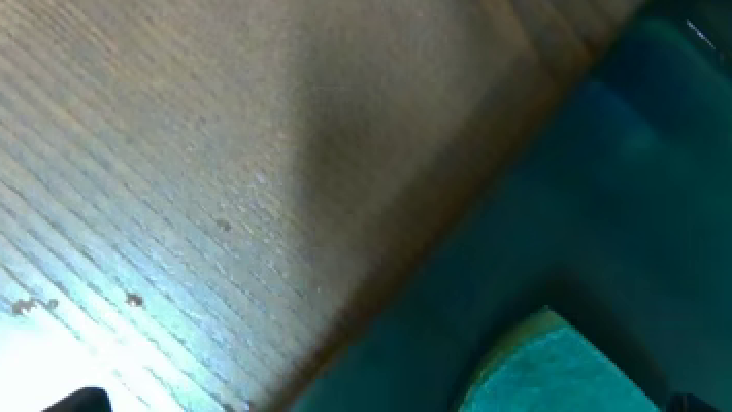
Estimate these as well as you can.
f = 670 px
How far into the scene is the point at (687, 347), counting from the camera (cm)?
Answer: 24.9 cm.
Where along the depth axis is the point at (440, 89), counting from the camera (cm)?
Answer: 24.0 cm.
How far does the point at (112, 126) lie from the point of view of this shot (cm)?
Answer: 22.4 cm.
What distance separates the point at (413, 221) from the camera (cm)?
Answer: 23.8 cm.
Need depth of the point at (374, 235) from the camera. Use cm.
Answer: 23.6 cm.
